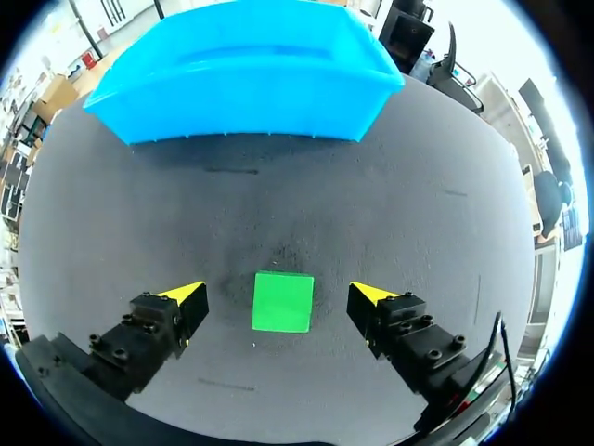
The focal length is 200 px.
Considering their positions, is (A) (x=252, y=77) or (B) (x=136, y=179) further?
(B) (x=136, y=179)

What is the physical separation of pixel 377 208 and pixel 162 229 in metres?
0.152

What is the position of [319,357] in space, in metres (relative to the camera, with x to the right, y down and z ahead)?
(0.022, 0.092, 0.103)

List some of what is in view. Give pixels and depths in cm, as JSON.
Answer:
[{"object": "green cube", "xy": [283, 301], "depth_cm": 8.6}, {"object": "box", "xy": [246, 78], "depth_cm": 8.6}]

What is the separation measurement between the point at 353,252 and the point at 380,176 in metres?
0.063

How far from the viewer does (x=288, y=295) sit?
0.285ft

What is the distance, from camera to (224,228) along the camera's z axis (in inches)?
4.75

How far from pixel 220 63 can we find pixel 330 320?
16.0cm

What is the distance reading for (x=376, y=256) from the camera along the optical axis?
0.395 feet

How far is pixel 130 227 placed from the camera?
11.7 cm

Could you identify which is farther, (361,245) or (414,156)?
(414,156)

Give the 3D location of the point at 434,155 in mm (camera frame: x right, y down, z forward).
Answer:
(146, -60, 145)

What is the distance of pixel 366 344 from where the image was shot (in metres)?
0.106

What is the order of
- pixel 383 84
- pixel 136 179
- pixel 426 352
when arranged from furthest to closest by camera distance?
pixel 136 179, pixel 383 84, pixel 426 352

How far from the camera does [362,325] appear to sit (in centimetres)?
8.3

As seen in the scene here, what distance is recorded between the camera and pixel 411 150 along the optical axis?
143mm

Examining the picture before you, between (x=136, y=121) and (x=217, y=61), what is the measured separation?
88 millimetres

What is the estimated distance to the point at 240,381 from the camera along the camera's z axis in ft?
0.315
